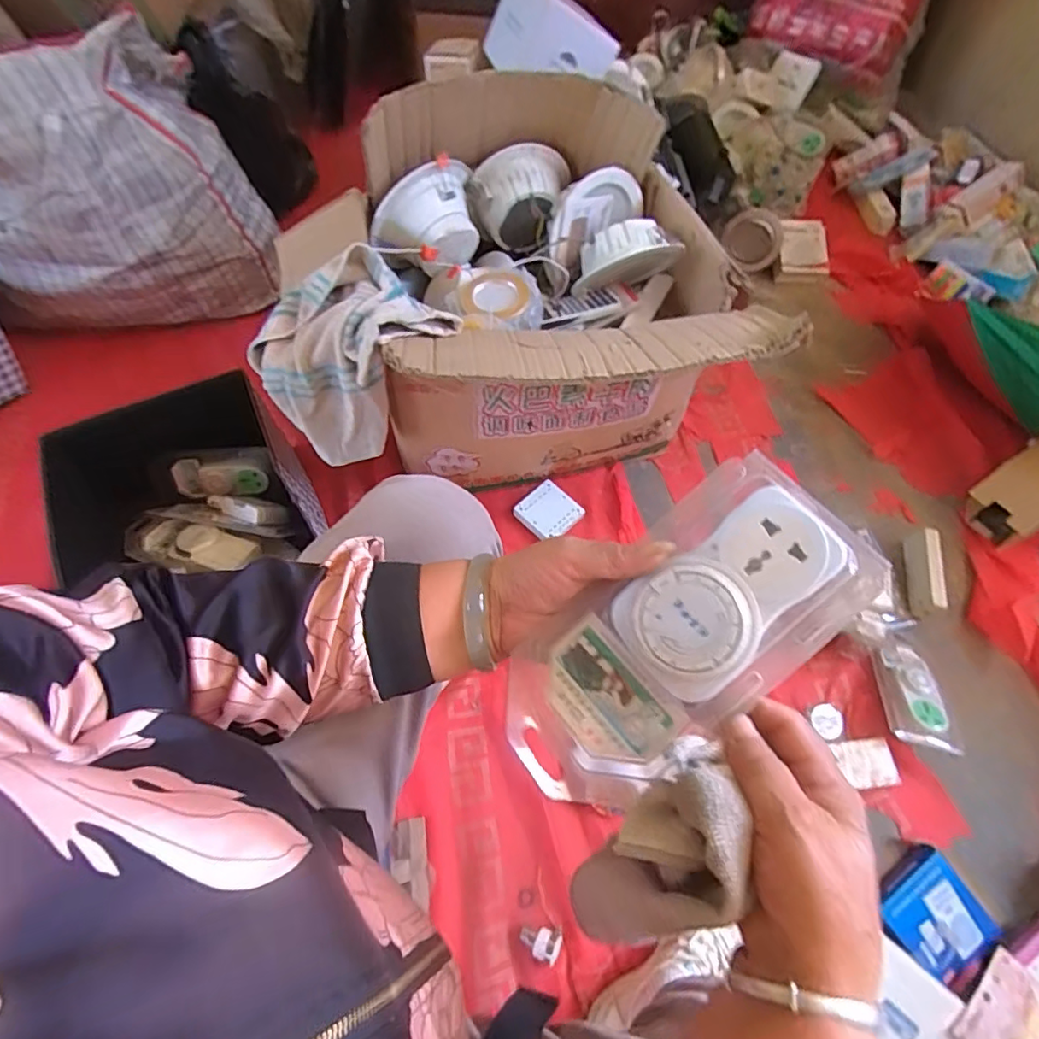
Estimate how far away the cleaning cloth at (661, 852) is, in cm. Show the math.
Opposite edges: (693, 761), (693, 931)
Physical span ≈ 9.4 cm
Apparent span = 931 − 761 = 170 px
Focal length ≈ 560 px
Depth = focal length × physical span / apparent span = 560 × 9.4 / 170 = 31.0 cm
